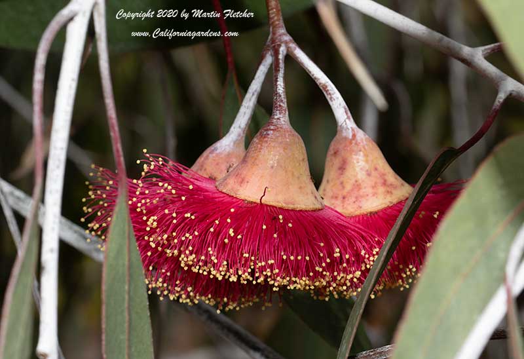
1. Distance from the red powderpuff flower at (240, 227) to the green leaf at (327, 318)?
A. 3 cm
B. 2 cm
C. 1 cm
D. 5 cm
D. 5 cm
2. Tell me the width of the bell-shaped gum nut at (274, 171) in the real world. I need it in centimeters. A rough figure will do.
2 cm
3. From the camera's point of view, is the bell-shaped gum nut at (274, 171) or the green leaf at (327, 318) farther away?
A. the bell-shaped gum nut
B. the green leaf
B. the green leaf
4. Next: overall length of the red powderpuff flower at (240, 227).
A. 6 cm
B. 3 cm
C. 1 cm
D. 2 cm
A. 6 cm
